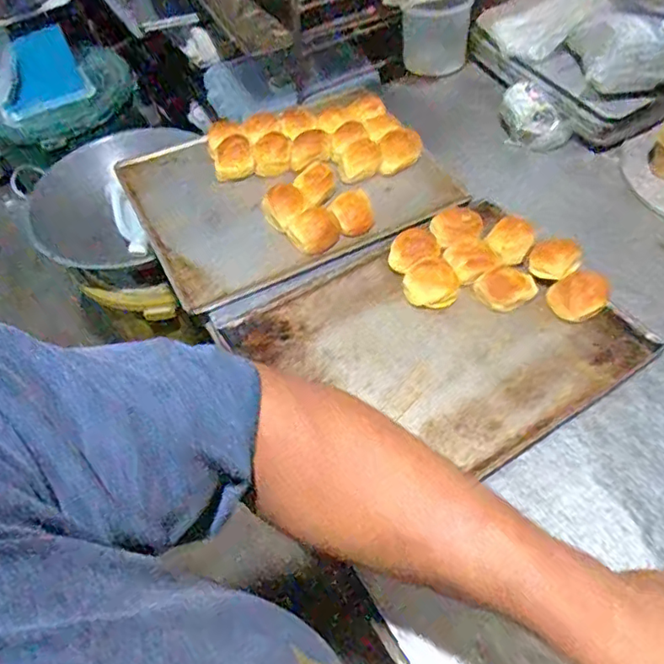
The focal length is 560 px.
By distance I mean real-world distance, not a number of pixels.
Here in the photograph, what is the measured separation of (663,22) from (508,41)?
0.247 meters

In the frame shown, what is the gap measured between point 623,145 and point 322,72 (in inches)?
21.31

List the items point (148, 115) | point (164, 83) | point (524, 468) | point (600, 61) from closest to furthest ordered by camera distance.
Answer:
point (524, 468) < point (600, 61) < point (164, 83) < point (148, 115)

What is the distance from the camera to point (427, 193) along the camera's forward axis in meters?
0.845

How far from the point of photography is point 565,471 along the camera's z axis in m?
0.607

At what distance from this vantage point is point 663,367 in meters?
0.681

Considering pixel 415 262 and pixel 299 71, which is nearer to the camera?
pixel 415 262

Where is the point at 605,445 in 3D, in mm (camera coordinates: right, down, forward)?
(306, 127, 627)

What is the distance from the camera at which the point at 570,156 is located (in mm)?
916

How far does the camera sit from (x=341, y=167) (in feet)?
2.786

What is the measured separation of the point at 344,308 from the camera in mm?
732

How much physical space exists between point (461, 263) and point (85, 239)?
2.646ft

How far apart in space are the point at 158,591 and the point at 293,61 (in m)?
1.012

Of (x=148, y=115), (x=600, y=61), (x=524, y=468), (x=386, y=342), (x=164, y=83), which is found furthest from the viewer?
(x=148, y=115)

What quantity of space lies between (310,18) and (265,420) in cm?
90.1

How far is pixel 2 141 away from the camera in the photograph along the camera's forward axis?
5.536 feet

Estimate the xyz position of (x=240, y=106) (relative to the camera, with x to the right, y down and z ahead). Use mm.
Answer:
(-187, -462, 1149)

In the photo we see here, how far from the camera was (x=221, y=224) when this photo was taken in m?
0.821

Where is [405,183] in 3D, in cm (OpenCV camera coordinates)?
(11.3, -22.7, 85.6)

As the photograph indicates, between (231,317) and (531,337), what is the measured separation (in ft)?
1.253

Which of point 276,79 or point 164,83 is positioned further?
point 164,83

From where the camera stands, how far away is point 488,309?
0.720 metres

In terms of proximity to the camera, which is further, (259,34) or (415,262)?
(259,34)
